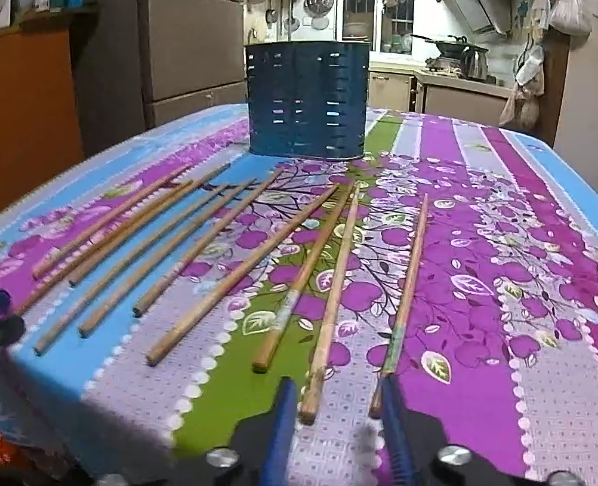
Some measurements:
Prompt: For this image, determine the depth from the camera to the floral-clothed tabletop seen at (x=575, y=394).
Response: 128 millimetres

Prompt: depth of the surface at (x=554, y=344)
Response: 160 millimetres

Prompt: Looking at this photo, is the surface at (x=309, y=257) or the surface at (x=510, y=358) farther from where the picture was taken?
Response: the surface at (x=309, y=257)

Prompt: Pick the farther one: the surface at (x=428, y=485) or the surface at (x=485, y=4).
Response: the surface at (x=485, y=4)

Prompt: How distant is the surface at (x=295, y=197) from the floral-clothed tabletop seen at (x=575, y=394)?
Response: 266 millimetres

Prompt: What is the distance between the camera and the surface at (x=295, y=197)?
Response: 328 millimetres

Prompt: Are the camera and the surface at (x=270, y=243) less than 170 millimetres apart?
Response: no

